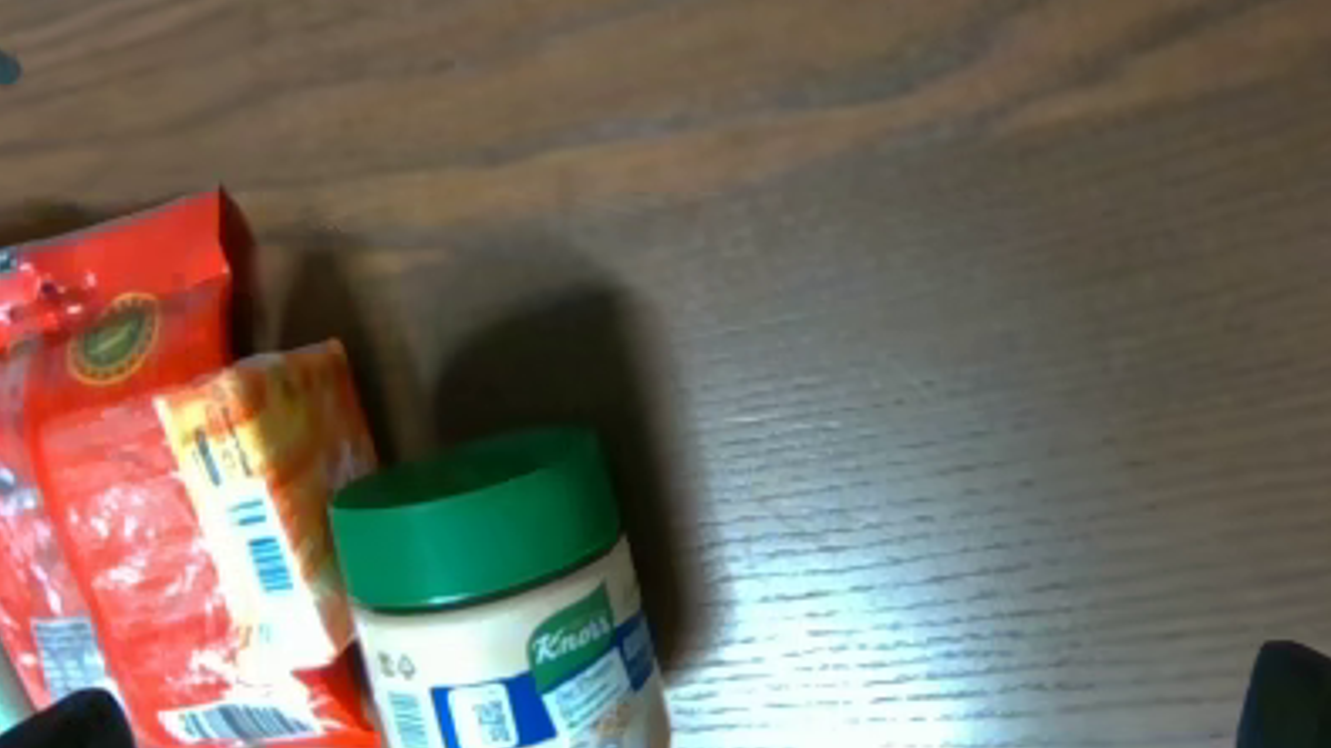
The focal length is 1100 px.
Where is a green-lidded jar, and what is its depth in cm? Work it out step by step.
Position in the image: (480, 540)
Endpoints: (373, 678), (637, 609)
Size in the image = √((637 − 373)² + (678 − 609)²) = 273 px
Actual size ≈ 6.1 cm
Depth = focal length × actual size ÷ size in the image = 1100 × 6.1 ÷ 273 = 24.6 cm
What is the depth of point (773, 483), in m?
0.276
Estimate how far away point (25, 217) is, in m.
0.322
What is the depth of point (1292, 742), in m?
0.088
